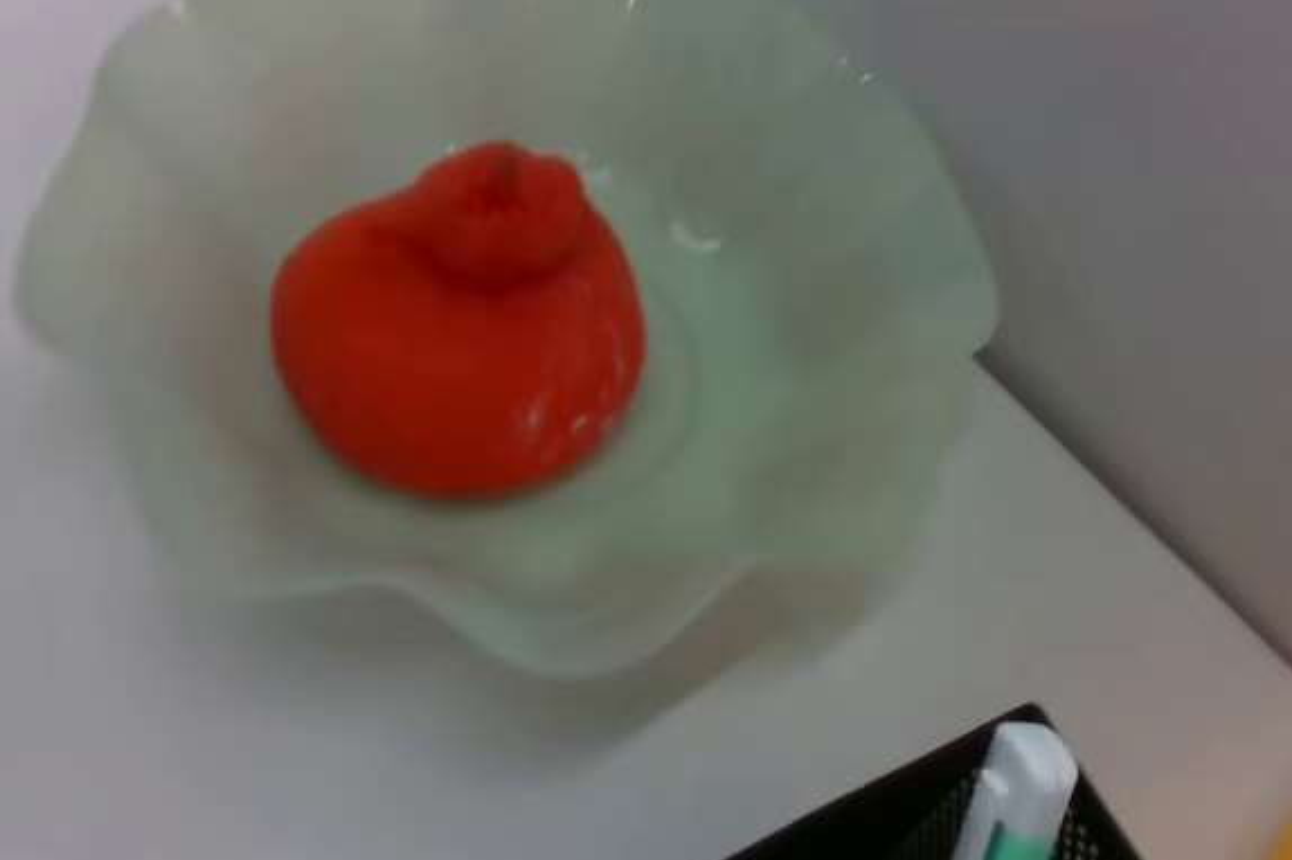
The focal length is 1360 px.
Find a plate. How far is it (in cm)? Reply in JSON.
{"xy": [901, 287], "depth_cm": 35.0}
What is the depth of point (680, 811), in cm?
30.8
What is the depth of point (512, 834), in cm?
29.8
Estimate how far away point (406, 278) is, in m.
0.304
